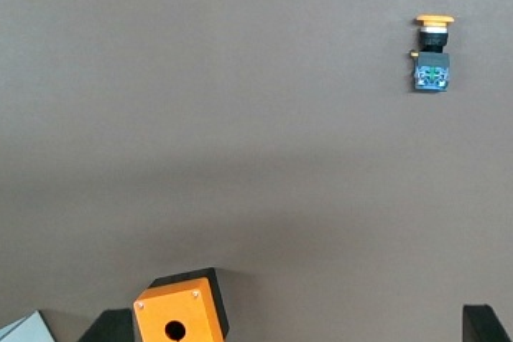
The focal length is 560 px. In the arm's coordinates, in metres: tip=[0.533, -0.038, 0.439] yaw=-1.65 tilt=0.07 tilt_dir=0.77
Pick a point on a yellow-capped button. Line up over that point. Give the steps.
Yellow-capped button: at (434, 52)
Where the gripper would land: (343, 140)
Error right in the picture ≈ 0.095 m
Error up in the picture ≈ 0.093 m
Picture right, in the arm's axes = (cos(yaw), sin(yaw)) = (cos(-1.65), sin(-1.65)) = (-0.079, -0.997)
Picture up, in the arm's axes = (-sin(yaw), cos(yaw)) = (0.997, -0.079)
Move = error right · picture right + error up · picture up = 0.095 · (-0.079, -0.997) + 0.093 · (0.997, -0.079) = (0.085, -0.102) m
New position = tip + move = (0.533, -0.038) + (0.085, -0.102) = (0.618, -0.140) m
Length of the move = √(0.085² + (-0.102)²) = 0.133 m
Lined up before moving (within 0.02 m)? 0.133 ≥ 0.02, so no
